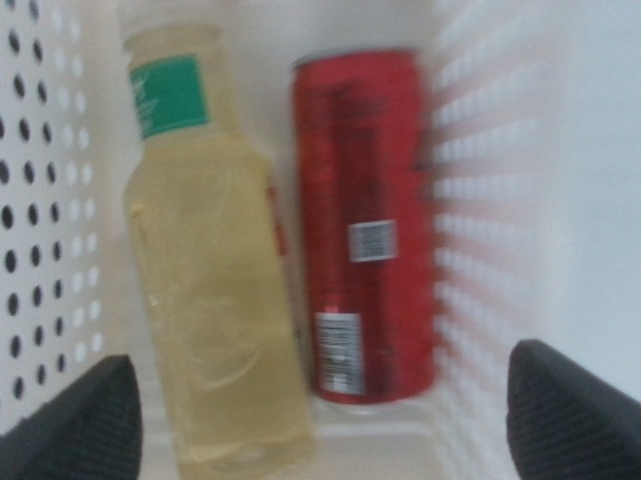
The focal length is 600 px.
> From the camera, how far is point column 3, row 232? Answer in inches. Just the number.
7.9
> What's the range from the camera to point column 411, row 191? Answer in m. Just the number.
0.235
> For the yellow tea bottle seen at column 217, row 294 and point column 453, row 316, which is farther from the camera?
point column 453, row 316
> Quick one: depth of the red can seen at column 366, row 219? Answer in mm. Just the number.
231
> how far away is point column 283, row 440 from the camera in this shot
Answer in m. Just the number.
0.231
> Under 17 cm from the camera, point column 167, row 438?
No.
